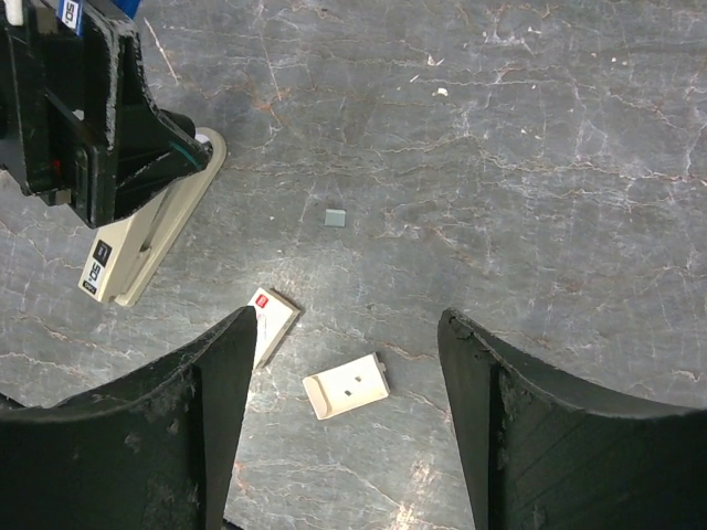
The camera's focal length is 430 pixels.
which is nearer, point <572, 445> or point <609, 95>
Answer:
point <572, 445>
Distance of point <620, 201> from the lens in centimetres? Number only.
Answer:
28.9
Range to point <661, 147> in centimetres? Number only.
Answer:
28.8
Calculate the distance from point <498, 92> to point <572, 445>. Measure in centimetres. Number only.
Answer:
29.7
